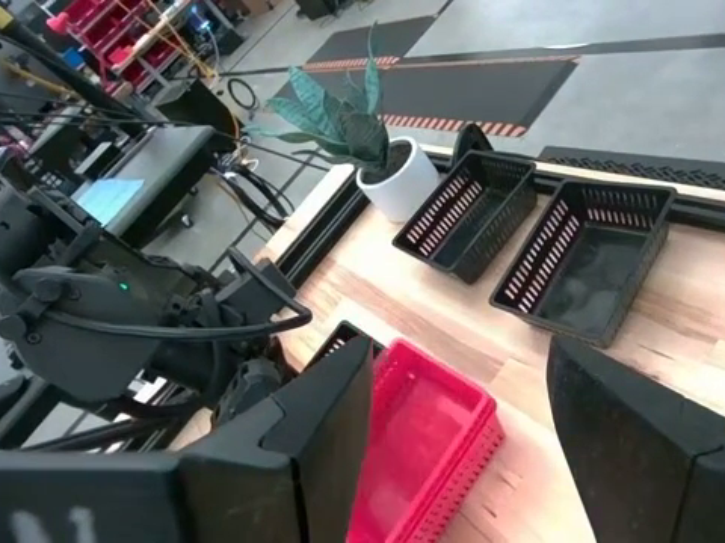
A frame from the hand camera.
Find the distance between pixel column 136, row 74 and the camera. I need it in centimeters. Around 419.2 centimeters.
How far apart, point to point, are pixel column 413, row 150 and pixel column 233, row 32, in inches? Best guess: 191.4 inches.
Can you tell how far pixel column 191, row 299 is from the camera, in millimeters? It's roughly 359 millimeters from the lens.
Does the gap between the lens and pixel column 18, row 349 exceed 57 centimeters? no
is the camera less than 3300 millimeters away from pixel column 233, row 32 no
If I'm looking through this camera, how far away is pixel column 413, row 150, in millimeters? Pixel column 413, row 150 sits about 666 millimeters away.
